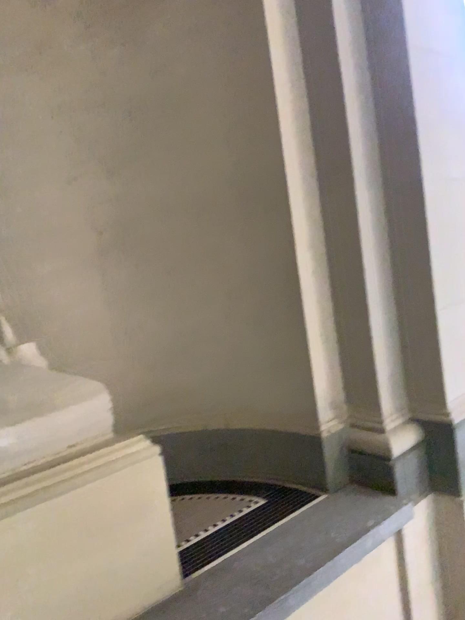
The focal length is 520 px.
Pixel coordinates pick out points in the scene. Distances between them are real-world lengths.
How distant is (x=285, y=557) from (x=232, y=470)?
2.26 feet

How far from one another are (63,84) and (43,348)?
46.3 inches

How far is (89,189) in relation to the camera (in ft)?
7.68

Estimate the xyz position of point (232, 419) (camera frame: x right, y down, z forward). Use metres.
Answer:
(0.00, 0.51, 2.37)

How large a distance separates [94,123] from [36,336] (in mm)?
991

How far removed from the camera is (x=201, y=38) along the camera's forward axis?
2.18m

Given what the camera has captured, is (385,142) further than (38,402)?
Yes

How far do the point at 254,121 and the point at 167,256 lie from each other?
70 cm

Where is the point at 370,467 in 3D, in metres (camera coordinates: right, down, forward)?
(0.56, 0.65, 2.11)

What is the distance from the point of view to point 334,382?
2.23m

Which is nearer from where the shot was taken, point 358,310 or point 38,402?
point 38,402

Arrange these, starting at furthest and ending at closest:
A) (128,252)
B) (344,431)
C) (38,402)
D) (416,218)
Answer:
(128,252)
(344,431)
(416,218)
(38,402)

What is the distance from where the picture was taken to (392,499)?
2035 millimetres

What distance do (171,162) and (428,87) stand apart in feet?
3.64

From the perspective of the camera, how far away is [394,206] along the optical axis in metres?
2.10

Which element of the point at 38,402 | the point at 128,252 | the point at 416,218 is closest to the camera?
the point at 38,402

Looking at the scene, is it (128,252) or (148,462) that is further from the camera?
(128,252)

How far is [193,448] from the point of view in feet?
7.94

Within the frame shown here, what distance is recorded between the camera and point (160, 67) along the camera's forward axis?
2.27 m

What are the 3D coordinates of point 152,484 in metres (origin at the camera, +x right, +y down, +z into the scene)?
(-0.24, 0.53, 1.57)

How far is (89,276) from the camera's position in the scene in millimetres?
2371

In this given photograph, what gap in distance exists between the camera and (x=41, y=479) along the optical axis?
55.0 inches

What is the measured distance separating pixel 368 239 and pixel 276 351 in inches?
23.6
